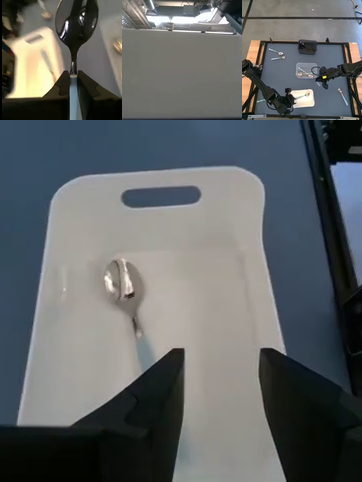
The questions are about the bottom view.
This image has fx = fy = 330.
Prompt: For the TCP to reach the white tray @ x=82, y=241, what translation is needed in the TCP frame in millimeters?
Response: 93 mm left, 16 mm up, 154 mm forward

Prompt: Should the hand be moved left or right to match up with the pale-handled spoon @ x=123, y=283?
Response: left

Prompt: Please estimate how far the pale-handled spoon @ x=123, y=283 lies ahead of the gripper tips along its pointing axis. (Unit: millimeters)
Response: 157 mm

